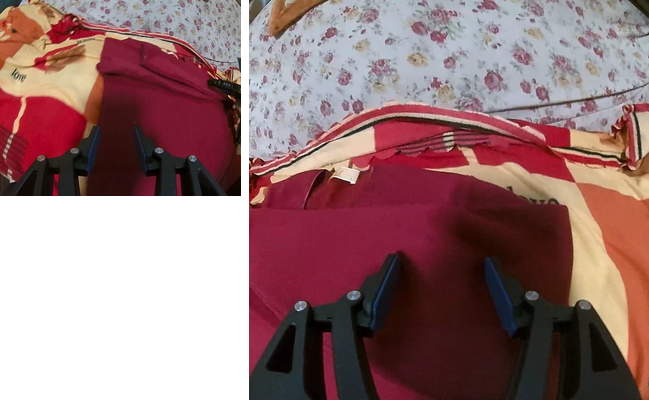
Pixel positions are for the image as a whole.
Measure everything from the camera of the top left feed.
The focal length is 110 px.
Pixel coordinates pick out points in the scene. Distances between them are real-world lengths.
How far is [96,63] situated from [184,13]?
438 mm

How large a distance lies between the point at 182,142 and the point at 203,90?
150 millimetres

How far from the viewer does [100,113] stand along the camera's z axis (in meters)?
0.162

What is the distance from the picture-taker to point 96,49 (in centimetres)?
26.9

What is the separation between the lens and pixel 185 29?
355 millimetres

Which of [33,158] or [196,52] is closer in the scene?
[33,158]

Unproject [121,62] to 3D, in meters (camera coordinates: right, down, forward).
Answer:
(0.001, -0.064, 0.201)

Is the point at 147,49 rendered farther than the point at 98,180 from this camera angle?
Yes

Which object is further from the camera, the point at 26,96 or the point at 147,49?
the point at 147,49

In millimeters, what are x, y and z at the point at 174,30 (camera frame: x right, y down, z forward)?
(216, -265, 363)

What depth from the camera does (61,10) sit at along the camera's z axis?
0.321 meters

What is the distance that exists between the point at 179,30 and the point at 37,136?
1.775 feet

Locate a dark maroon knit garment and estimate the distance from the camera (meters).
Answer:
(154, 108), 0.184 meters

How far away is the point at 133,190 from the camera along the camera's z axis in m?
0.111

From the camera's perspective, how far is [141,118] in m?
0.168

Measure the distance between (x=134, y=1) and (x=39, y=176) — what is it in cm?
51.2

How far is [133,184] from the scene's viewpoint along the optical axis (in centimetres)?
11.5

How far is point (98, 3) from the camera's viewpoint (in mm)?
325
